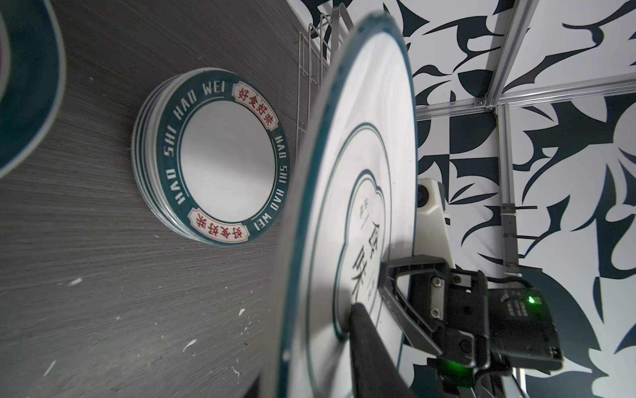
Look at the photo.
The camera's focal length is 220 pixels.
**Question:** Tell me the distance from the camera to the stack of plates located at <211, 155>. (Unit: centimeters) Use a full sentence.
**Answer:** The distance from the camera to the stack of plates located at <211, 155> is 24.8 centimeters.

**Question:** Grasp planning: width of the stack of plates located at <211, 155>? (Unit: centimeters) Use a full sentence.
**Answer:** The physical width of the stack of plates located at <211, 155> comes out to 18.4 centimeters.

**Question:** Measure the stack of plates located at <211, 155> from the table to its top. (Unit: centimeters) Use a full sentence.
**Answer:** As it sits, the stack of plates located at <211, 155> is 5.1 centimeters tall.

